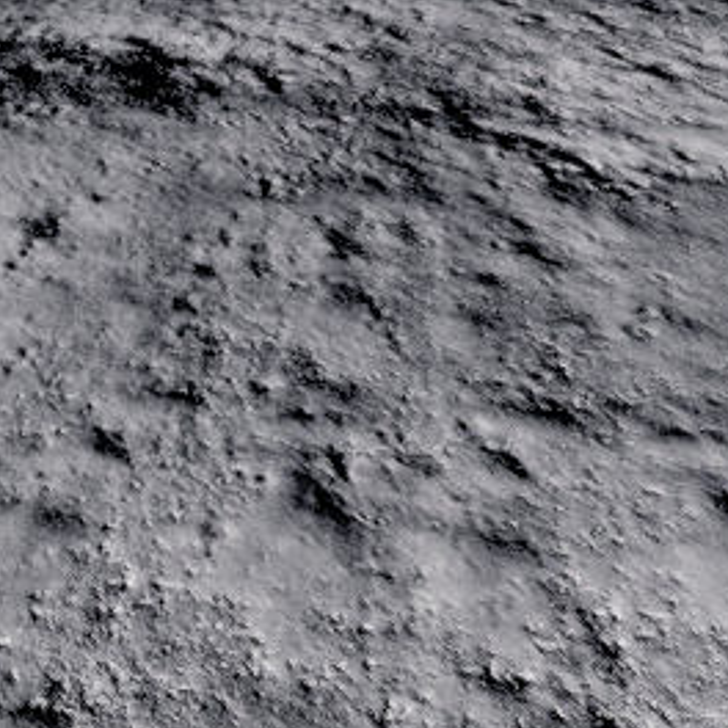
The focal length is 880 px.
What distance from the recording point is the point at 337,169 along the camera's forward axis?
16.3 m

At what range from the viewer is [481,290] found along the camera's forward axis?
12.3 metres

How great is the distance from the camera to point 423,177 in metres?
15.9

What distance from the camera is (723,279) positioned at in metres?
12.5

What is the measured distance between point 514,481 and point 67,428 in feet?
15.7

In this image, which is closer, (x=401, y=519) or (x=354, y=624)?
(x=354, y=624)

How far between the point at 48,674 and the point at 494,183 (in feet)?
37.3

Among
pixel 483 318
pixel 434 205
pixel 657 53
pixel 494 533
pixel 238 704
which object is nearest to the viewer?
pixel 238 704

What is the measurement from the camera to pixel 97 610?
24.6 ft

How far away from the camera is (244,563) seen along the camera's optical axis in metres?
7.94

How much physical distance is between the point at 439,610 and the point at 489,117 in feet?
44.6

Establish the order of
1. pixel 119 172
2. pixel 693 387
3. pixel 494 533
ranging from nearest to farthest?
pixel 494 533
pixel 693 387
pixel 119 172

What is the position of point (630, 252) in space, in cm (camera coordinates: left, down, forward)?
(-406, -173, 1324)

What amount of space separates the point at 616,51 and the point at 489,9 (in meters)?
5.60

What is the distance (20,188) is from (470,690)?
12.8 m

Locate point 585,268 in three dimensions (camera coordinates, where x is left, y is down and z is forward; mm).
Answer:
(-3265, -1426, 12778)

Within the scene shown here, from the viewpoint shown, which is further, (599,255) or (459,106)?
(459,106)

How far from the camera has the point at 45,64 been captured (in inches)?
957

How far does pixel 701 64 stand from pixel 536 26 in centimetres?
535

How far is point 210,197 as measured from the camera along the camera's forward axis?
50.3 ft

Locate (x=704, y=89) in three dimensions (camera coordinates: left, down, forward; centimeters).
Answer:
(-799, -647, 2014)

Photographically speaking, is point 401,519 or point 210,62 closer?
point 401,519

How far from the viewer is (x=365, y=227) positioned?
14136 millimetres
